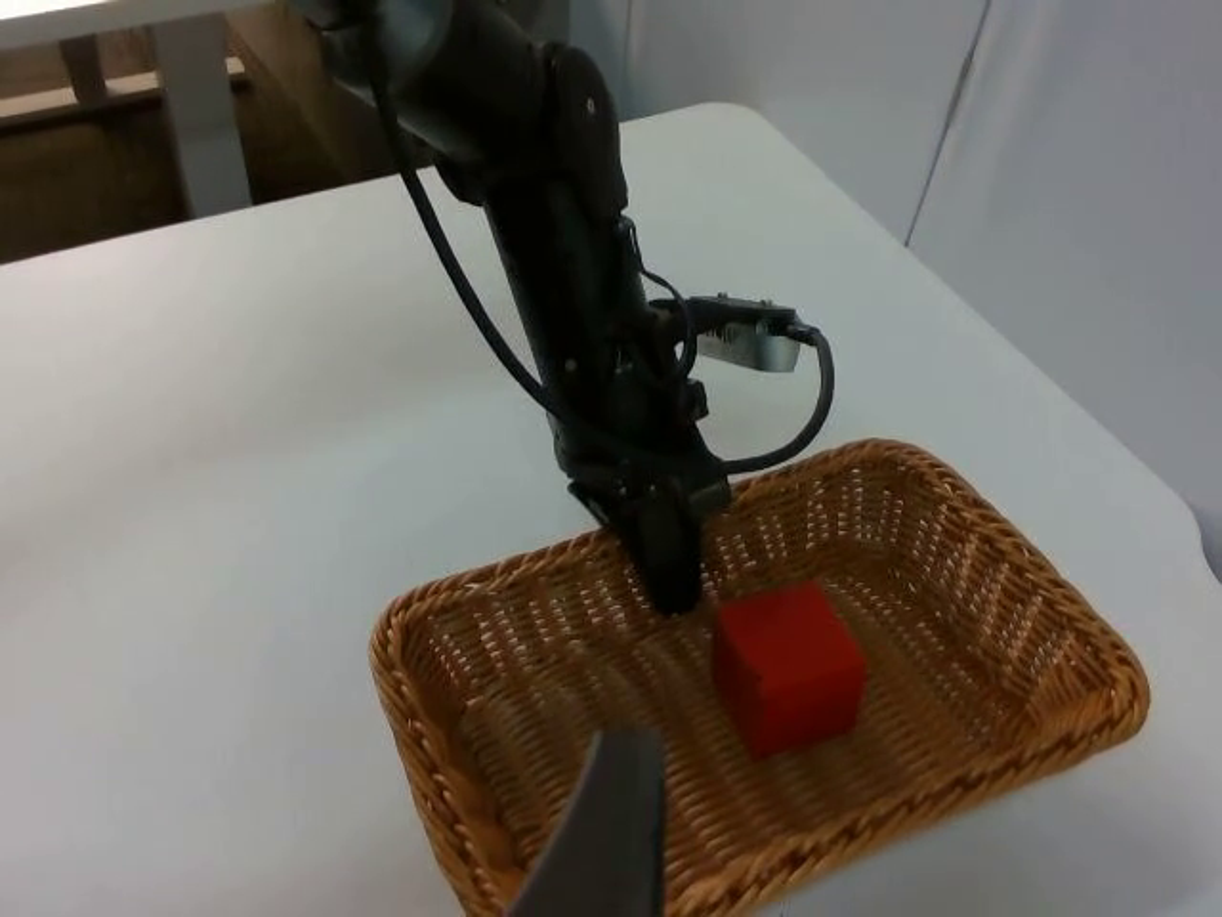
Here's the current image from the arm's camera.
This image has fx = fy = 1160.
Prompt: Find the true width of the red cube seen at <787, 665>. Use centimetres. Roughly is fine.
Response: Approximately 7 centimetres

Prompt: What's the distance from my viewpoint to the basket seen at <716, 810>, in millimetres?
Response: Approximately 513 millimetres

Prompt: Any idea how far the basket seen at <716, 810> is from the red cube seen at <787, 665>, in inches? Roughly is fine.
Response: Approximately 3 inches

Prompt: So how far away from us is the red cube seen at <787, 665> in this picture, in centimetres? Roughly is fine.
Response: Approximately 50 centimetres

